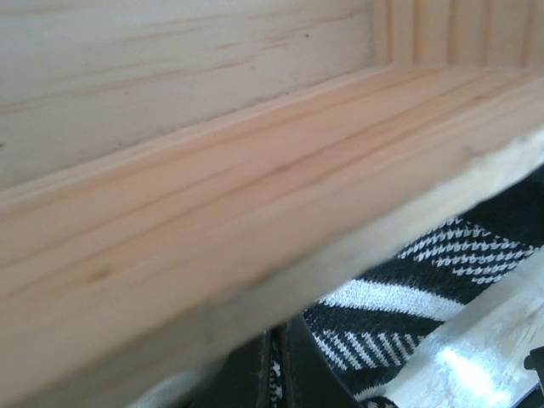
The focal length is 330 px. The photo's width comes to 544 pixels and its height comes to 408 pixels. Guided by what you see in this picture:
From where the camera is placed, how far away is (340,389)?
0.194 feet

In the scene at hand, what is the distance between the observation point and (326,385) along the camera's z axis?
2.37 inches
